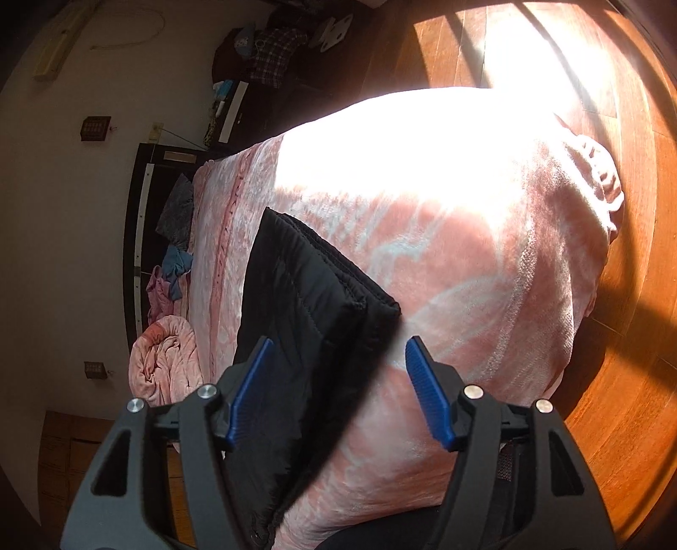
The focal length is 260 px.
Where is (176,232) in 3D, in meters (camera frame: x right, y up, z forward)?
(-1.090, 0.303, 1.467)

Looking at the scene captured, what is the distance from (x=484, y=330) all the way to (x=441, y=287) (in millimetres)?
35

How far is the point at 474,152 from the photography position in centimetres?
12.4

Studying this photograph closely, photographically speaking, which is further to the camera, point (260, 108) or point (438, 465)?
point (260, 108)

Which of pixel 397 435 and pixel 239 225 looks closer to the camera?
pixel 397 435

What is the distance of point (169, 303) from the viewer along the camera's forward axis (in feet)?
4.920

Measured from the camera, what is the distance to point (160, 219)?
151.8 cm

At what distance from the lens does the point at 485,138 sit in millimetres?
121

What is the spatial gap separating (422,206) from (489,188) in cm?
4.2

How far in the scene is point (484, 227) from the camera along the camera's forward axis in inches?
4.80

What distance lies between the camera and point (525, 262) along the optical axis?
0.123 metres

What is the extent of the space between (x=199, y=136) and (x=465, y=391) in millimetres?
2119

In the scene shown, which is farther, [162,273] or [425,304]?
[162,273]

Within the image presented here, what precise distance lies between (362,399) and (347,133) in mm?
227

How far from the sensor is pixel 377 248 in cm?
16.9

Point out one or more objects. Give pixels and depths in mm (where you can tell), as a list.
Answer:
- pants (305,322)
- dark headboard (140,237): 1532 mm
- bed (466,275): 128 mm

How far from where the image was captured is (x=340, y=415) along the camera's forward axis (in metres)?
0.167

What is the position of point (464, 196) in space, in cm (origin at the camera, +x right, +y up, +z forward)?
(6.9, 4.5, 12.8)
